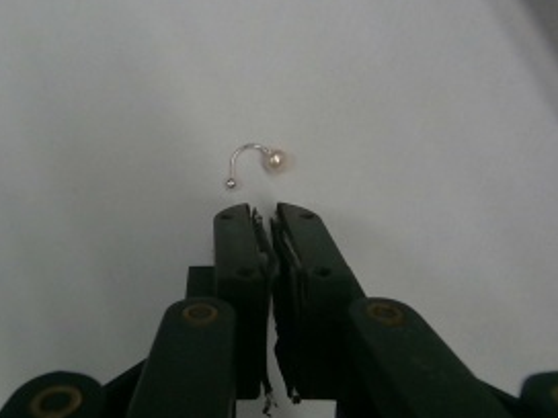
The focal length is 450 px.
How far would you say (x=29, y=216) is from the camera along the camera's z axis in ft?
0.38

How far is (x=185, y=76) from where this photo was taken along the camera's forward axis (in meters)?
0.12

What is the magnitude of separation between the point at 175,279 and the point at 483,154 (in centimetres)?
8.6

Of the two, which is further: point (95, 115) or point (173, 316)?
point (95, 115)

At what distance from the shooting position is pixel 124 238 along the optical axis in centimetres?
11.6

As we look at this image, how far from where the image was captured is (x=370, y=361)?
63 millimetres

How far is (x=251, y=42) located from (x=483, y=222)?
77 mm

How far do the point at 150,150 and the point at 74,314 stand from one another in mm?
49

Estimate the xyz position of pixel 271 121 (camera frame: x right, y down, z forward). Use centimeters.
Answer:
(-0.2, -2.3, 12.0)

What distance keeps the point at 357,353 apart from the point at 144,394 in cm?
3.2

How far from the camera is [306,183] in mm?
119

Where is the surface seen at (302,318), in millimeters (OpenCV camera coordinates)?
(4, 19, 76)

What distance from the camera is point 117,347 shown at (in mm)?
114

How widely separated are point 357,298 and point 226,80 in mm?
71

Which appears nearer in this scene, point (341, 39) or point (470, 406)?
point (470, 406)

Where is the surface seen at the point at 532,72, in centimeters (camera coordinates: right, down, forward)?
(6.5, -3.5, 12.5)

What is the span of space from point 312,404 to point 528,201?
0.248ft

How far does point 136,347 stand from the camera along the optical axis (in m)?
0.11

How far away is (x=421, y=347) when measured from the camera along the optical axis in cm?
6.5

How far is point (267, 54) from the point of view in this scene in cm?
12.2
